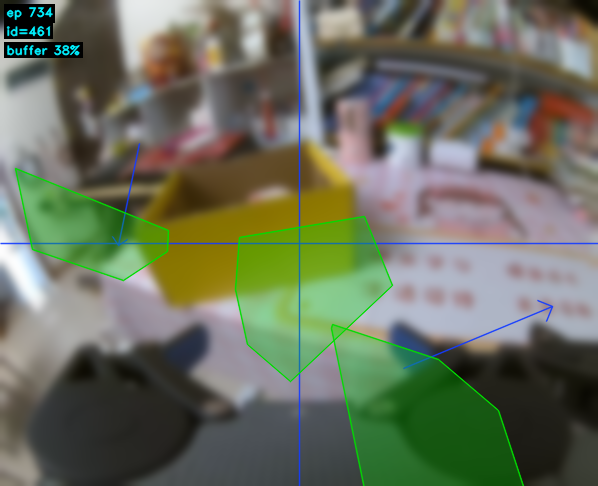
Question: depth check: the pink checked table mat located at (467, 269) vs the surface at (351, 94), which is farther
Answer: The surface at (351, 94).

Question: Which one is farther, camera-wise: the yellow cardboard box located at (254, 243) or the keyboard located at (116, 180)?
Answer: The keyboard.

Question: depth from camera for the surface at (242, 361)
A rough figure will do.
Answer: ~37 cm.

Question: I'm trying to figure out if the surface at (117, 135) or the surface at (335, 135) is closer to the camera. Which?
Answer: The surface at (335, 135).

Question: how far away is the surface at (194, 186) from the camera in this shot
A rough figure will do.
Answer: ~45 cm.

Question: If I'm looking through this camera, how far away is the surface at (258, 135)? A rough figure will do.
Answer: ~93 cm.

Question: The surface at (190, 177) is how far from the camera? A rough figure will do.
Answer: ~44 cm.

